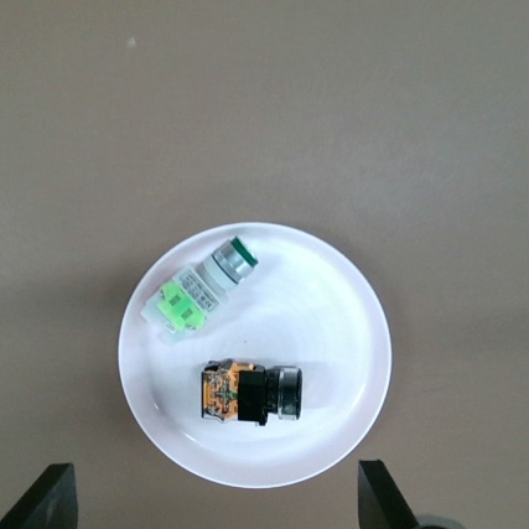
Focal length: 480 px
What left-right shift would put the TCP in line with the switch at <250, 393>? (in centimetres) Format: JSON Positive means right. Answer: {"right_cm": 1.4}
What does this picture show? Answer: It shows two small electrical components that look like push-button switches lying on a white plate, seen from above by a gripper's camera.
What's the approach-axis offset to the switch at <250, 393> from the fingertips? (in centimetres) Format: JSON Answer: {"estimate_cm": 15.0}
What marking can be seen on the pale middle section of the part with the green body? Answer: It has a whitish label with dark printing on it.
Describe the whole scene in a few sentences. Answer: A round white plate sits on a plain grey-brown surface with two push-button-style electrical parts on it. One has a translucent and bright green body with a dark green end, and the other has an orange and black body with a black end. Two dark gripper fingers show at the bottom corners of the view.
